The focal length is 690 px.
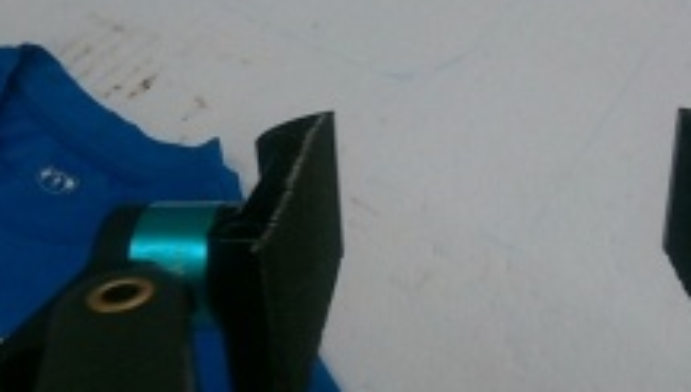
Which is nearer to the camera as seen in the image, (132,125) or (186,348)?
(186,348)

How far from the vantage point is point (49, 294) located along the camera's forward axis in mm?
259

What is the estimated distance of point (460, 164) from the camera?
0.897 ft

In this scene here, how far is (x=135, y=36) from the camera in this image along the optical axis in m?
0.357

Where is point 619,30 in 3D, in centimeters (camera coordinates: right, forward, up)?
(12.9, 30.8, 7.8)

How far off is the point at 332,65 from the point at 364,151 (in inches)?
2.27

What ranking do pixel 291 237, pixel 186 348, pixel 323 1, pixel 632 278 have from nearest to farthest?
pixel 186 348 → pixel 291 237 → pixel 632 278 → pixel 323 1

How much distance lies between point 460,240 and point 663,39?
145mm

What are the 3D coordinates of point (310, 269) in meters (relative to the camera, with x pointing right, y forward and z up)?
(-0.004, 0.094, -0.010)

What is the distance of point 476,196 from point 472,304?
0.154 ft

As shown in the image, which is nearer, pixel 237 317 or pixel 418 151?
pixel 237 317

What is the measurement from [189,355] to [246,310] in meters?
0.015

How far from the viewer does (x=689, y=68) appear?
11.31 inches

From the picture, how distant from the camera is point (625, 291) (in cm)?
22.7

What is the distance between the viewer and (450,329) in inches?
9.07

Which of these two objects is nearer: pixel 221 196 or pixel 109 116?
pixel 221 196

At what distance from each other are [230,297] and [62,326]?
0.058 feet

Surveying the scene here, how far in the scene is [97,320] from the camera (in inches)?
2.75

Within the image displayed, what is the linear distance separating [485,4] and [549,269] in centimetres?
15.4

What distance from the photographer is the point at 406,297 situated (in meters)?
0.240

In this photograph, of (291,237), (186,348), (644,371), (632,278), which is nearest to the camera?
(186,348)

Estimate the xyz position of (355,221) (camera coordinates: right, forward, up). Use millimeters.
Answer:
(5, 264, -9)

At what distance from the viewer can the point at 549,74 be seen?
0.976 feet
